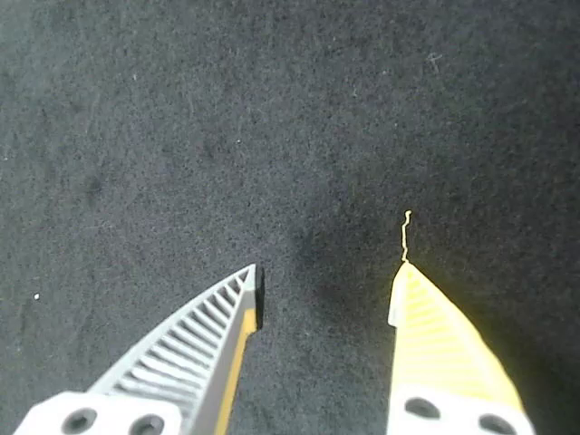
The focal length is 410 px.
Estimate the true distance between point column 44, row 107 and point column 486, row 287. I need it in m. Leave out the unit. 0.186
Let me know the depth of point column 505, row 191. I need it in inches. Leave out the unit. 4.7
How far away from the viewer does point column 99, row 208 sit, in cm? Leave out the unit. 16.9
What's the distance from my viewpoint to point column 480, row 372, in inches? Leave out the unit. 3.2
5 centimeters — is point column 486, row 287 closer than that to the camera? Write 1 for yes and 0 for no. 0
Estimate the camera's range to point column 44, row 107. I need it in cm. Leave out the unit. 18.0
